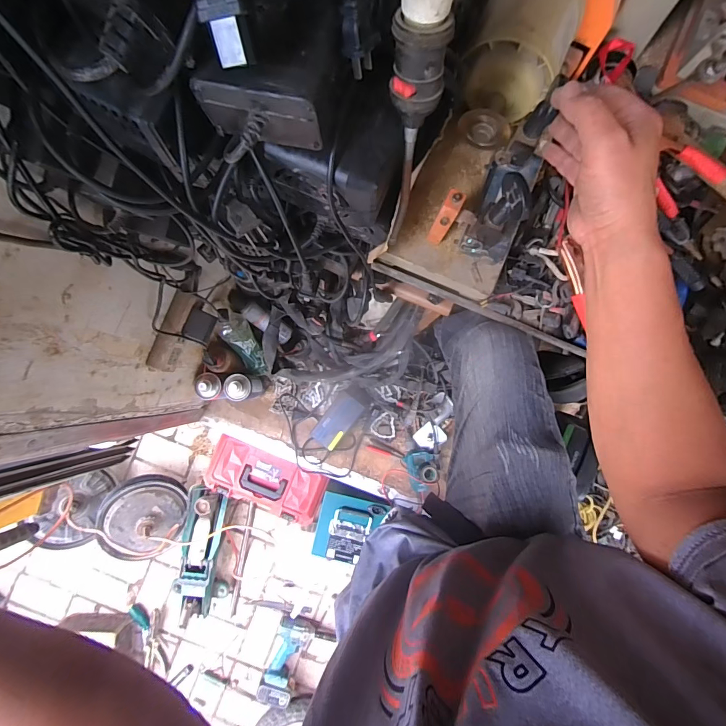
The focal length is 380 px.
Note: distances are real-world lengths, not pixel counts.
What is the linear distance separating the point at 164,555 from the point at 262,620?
0.403 metres

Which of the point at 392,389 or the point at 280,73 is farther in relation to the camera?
the point at 392,389

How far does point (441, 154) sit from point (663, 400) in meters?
0.369

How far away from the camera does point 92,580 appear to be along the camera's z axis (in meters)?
1.305

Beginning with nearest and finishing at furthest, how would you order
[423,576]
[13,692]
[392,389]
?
[13,692] → [423,576] → [392,389]

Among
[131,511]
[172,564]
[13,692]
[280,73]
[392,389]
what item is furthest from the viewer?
[172,564]

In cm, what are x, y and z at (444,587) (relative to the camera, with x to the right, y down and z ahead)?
(7.4, 20.3, 34.3)

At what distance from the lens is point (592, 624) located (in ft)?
0.881

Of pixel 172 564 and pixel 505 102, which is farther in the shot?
pixel 172 564

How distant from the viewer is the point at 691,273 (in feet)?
1.667

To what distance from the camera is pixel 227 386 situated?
0.880 meters

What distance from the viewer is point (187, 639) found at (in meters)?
1.297

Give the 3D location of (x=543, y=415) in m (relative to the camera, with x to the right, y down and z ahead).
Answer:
(0.237, 0.069, 0.497)

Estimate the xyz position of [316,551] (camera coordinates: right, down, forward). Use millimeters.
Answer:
(-121, 498, 1000)

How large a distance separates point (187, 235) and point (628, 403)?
48.5 cm

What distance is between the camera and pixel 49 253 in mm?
426

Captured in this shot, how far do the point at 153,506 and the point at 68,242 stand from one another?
108.8 centimetres

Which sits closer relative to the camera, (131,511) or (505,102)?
(505,102)

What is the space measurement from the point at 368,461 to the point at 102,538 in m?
0.874

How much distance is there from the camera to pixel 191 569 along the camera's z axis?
119.4 cm

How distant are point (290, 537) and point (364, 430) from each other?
0.578m

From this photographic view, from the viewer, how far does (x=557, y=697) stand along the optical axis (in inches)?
8.59

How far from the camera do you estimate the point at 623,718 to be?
7.52 inches
